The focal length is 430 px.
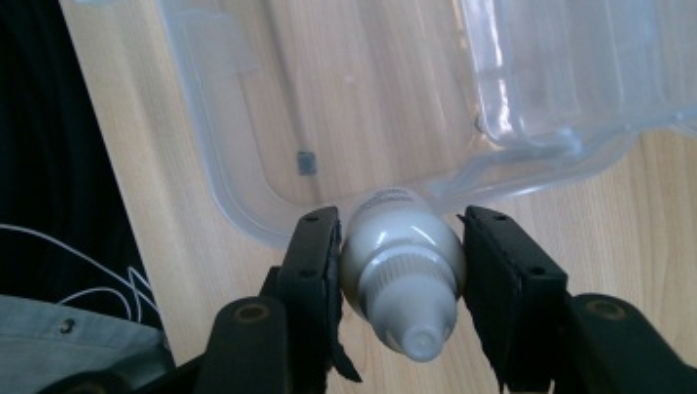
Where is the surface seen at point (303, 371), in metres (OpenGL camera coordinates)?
(-0.008, -0.031, -0.075)

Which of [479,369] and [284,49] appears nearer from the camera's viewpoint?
[284,49]

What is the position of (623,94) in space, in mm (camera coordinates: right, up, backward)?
(187, 70, -282)

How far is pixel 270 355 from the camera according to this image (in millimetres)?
58

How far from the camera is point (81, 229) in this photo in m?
0.298

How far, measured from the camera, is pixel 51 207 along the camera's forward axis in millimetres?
281

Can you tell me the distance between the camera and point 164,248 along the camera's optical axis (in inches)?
10.83

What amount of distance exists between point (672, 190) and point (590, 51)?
0.379ft

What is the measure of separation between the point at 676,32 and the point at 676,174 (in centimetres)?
9.7

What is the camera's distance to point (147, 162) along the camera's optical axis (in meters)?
0.271

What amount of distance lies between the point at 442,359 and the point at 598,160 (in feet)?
0.577

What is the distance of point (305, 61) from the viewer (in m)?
0.270

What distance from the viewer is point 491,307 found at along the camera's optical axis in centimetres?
7.9

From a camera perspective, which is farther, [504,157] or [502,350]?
[504,157]

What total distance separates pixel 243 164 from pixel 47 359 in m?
0.215

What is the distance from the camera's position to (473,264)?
0.294 feet

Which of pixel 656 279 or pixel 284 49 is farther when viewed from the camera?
pixel 656 279

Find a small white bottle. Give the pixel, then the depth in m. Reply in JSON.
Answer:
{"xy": [403, 260], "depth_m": 0.081}
